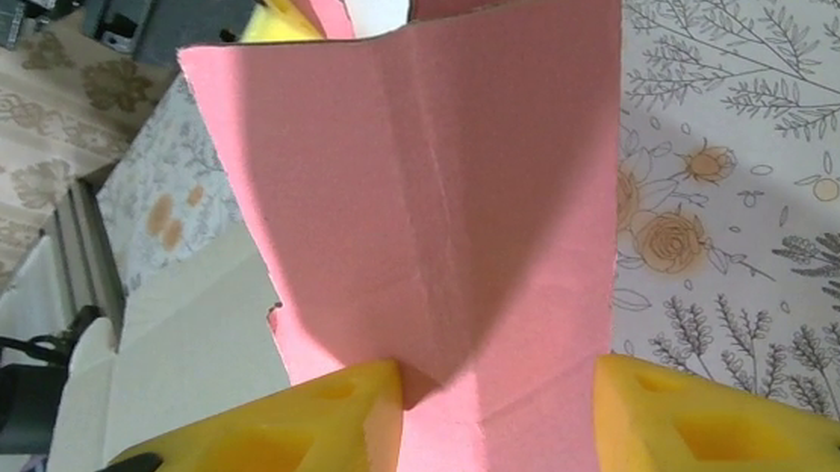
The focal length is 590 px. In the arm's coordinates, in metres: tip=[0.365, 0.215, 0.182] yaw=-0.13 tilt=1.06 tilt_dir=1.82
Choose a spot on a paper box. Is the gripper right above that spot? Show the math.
Paper box: pixel (418, 164)
Spot straight below the gripper: (496, 385)
Error right in the picture ≈ 0.009 m (measured in the arm's xy plane; from this camera angle, the point appears left of the landing spot)
Error up in the picture ≈ 0.022 m
Picture right, in the arm's axes = (cos(yaw), sin(yaw)) = (cos(-0.13), sin(-0.13)) = (0.992, -0.130)
Picture up, in the arm's axes = (-sin(yaw), cos(yaw)) = (0.130, 0.992)
Move = error right × picture right + error up × picture up = 0.009 × (0.992, -0.130) + 0.022 × (0.130, 0.992) = (0.012, 0.021) m
New position = tip + move = (0.365, 0.215) + (0.012, 0.021) = (0.377, 0.236) m
Length of the move = √(0.012² + 0.021²) = 0.024 m
Lined up (within 0.02 m)? 0.024 ≥ 0.02, so no
